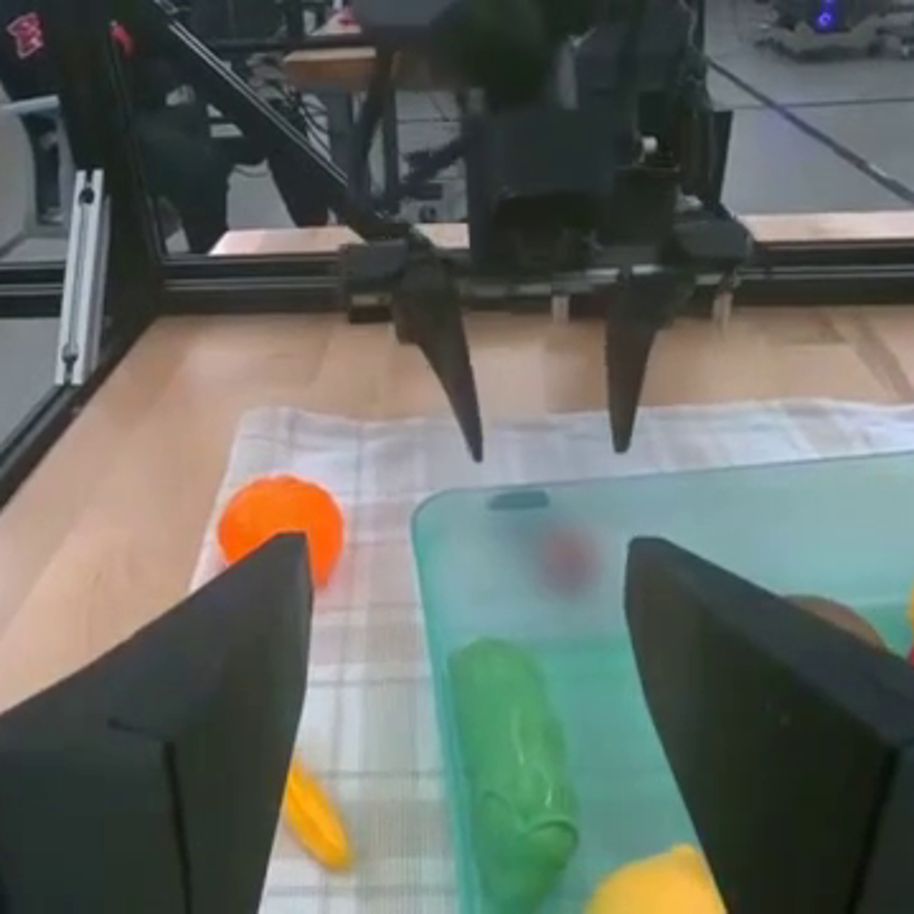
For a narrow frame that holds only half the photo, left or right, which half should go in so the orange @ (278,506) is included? left
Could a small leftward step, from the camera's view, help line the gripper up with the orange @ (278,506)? yes
